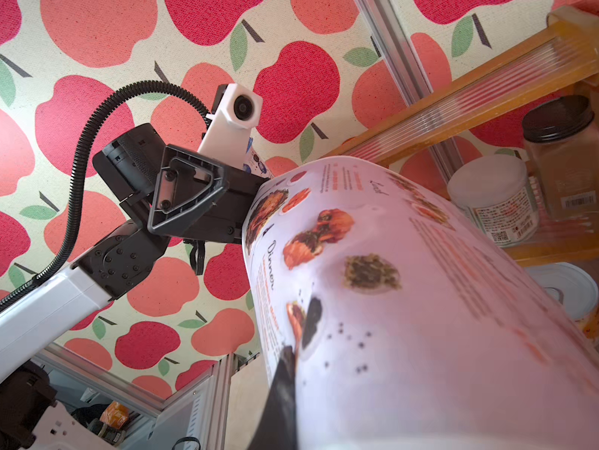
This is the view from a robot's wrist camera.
Does this frame include the white-lidded jar? Return JSON. -> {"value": true}
Camera distance of the spot at pixel (15, 361)? Give it in centimeters. Return JSON. -> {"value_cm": 23.2}
i need the depth for the can located at (568, 299)
Give it in centimeters. Return JSON. -> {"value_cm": 28.4}
Where in the image do you see a spice jar, and how far from the camera (in centimeters)? Return JSON. -> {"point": [564, 155], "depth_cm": 22.6}
